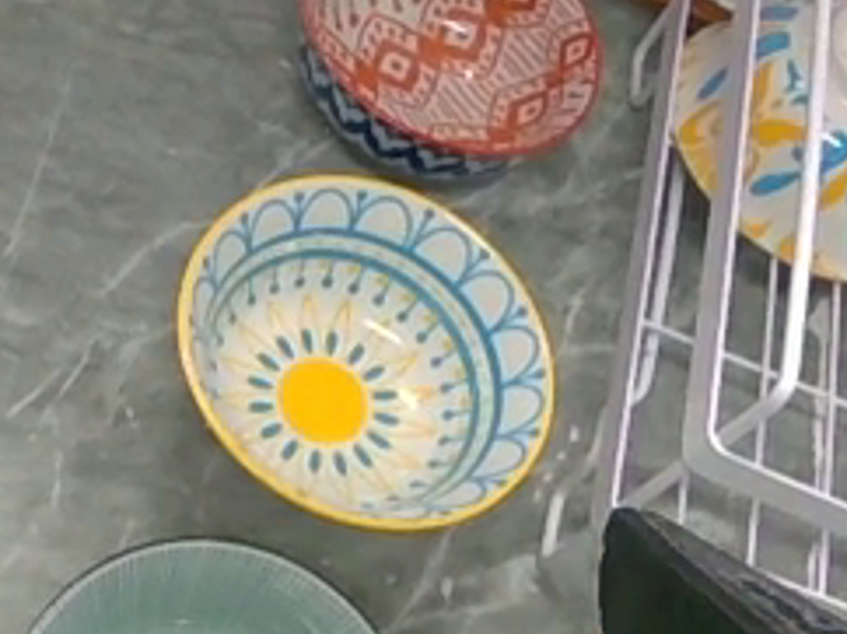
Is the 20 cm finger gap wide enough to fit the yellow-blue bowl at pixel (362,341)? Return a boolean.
True
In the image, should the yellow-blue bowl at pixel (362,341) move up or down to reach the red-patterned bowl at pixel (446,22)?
up
